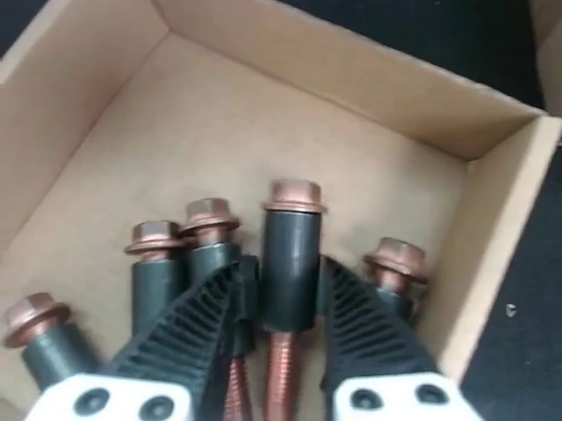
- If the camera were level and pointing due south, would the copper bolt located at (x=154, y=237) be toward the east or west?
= east
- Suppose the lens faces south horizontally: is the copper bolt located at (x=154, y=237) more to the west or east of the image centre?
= east
